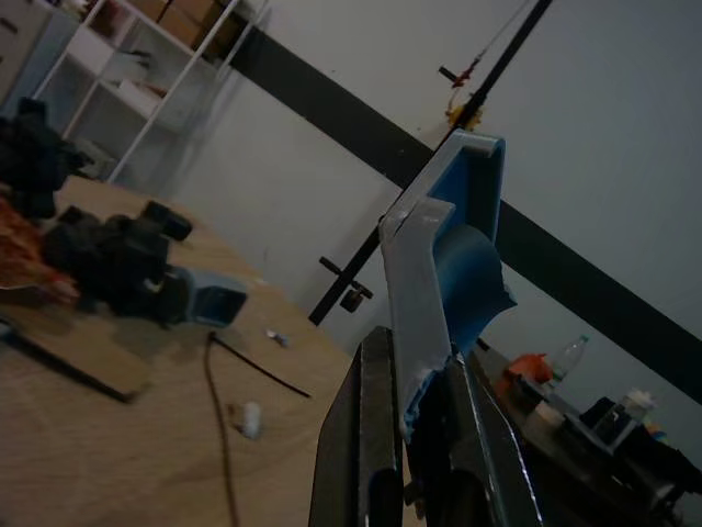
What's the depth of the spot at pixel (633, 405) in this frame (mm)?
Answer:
1350
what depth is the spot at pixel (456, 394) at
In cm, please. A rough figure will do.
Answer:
8
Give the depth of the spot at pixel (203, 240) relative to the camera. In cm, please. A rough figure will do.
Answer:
71
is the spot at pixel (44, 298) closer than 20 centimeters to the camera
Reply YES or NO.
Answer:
NO
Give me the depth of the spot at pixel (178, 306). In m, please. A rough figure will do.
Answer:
0.42
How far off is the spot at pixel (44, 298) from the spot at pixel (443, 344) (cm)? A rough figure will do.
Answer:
36
